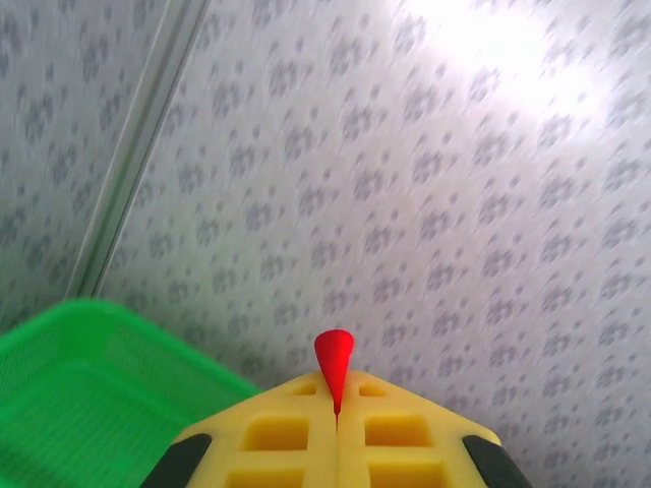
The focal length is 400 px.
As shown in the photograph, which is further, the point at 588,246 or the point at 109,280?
the point at 109,280

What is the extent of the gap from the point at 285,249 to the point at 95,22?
1.205 ft

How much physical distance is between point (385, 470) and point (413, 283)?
586 mm

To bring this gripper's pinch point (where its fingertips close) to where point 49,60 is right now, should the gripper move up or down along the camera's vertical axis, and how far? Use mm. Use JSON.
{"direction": "up", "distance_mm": 201}

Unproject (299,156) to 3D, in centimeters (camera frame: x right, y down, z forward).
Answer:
(-4.4, -12.7, 57.1)

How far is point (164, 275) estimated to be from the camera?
0.666m

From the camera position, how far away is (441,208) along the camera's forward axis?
22.94 inches

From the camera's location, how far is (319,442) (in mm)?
61

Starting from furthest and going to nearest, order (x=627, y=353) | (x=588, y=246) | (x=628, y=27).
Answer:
(x=627, y=353), (x=588, y=246), (x=628, y=27)

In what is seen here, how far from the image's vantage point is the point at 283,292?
2.154 ft

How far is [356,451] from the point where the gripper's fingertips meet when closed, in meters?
0.034

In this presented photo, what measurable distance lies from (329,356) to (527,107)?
1.800 feet

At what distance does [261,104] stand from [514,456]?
767mm

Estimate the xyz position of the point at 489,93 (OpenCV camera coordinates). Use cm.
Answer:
(20.9, -19.9, 51.9)

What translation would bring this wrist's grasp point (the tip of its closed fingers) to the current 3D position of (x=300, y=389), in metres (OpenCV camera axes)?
(-0.007, -0.006, -0.013)

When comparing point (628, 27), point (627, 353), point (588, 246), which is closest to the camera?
point (628, 27)

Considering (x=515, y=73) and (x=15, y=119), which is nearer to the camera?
(x=15, y=119)

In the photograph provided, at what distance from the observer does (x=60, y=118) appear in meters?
0.411

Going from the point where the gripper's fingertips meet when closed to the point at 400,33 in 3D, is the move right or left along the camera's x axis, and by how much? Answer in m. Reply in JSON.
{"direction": "right", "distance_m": 0.087}

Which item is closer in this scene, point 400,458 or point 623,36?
point 400,458

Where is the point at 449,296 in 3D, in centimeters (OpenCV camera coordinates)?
(18.8, 8.2, 63.4)

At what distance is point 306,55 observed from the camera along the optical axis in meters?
0.521

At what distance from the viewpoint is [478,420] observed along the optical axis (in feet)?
2.364

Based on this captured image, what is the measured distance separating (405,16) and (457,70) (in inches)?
3.71

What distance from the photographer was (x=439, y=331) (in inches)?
25.96

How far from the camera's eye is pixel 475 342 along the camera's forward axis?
2.168ft

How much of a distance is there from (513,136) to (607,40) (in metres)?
0.151
